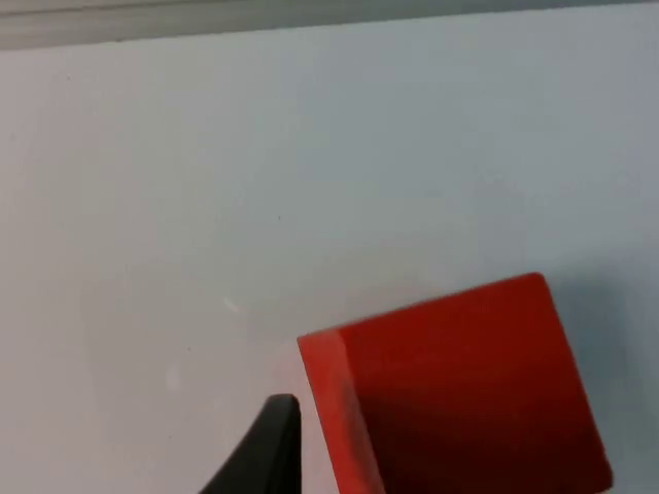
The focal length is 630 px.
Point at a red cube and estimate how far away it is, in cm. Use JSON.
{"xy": [452, 387], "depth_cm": 13.3}
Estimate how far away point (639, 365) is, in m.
0.20
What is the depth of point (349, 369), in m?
0.13
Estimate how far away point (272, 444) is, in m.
0.09
